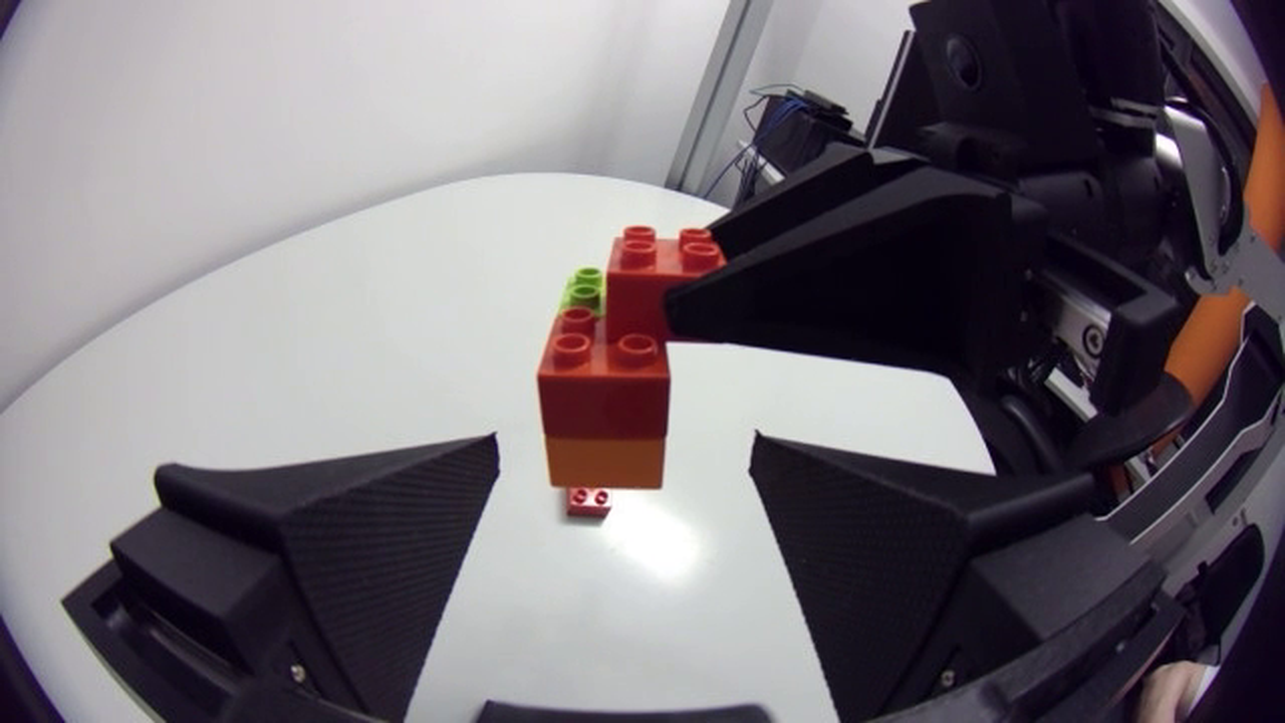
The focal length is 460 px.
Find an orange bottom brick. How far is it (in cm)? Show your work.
Position in the image: (591, 462)
Endpoints: (549, 462), (663, 462)
Size in the image = 663 − 549 = 114 px
True size ≈ 3.0 cm
Distance from the camera = focal length × true size ÷ size in the image = 460 × 3.0 ÷ 114 = 12.1 cm
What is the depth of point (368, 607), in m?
0.050
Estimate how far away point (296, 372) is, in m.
0.341
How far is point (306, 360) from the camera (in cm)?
35.5
